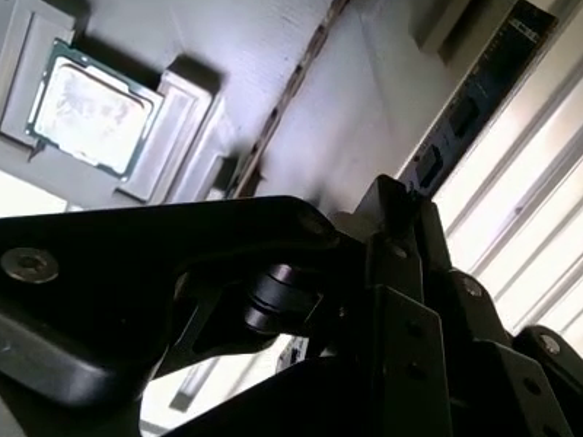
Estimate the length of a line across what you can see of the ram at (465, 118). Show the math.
Actual span ≈ 5.2 cm
Edges: (417, 190), (539, 8)
Span in pixels = √((539 − 417)² + (190 − 8)²) = 219 px
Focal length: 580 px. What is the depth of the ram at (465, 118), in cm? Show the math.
Depth = focal length × actual span / span in pixels = 580 × 5.2 / 219 = 13.8 cm
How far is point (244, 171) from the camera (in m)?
0.214
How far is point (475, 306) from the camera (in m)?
0.113
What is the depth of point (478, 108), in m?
0.138
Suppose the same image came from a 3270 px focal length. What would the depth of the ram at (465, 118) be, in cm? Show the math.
Depth = focal length × actual span / span in pixels = 3270 × 5.2 / 219 = 77.6 cm
